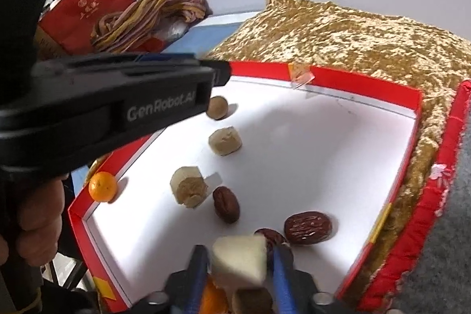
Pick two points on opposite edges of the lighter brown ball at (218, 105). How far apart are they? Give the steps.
True size ~ 2.6 cm
Edge pixels: (214, 120), (222, 96)
Size in the image = sqrt((222 - 214)**2 + (120 - 96)**2) = 25 px
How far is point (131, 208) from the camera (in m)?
0.226
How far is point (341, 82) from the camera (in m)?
0.192
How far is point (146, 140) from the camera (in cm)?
27.3
